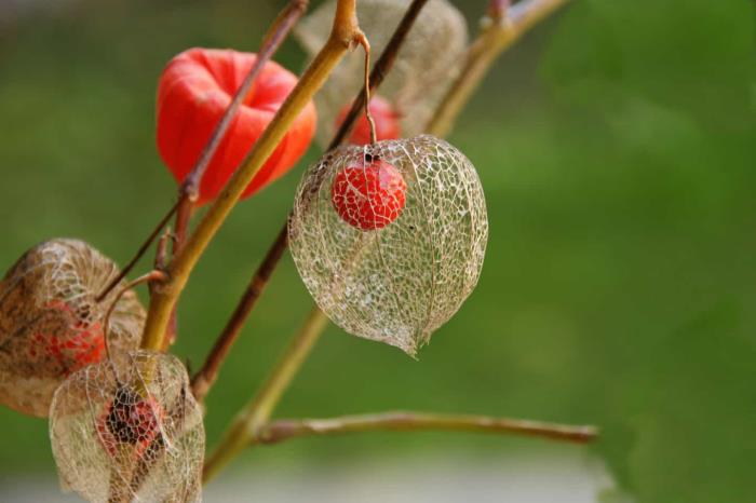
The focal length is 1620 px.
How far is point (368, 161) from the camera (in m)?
0.295
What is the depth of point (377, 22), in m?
0.443
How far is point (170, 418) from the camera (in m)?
0.306
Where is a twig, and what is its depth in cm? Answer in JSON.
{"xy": [422, 424], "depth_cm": 38.4}
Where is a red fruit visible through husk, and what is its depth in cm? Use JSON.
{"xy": [368, 194], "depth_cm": 28.9}
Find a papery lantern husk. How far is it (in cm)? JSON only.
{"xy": [400, 252], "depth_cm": 30.5}
